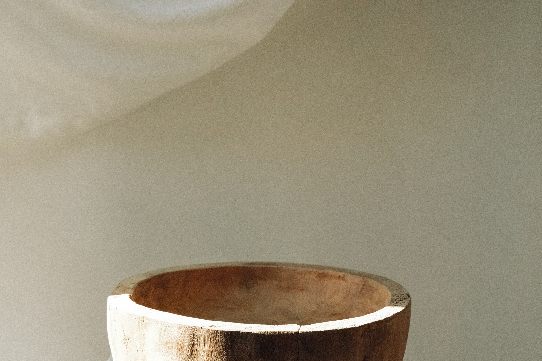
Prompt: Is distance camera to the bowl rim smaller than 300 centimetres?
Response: yes

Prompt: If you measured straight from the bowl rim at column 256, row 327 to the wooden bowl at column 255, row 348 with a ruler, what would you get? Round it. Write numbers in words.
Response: two centimetres

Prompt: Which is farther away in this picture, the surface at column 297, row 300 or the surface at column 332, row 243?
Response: the surface at column 332, row 243

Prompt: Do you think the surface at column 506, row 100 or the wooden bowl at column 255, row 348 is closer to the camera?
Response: the wooden bowl at column 255, row 348

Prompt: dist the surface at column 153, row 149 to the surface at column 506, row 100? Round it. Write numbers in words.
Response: fifty centimetres

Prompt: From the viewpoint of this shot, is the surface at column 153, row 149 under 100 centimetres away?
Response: no

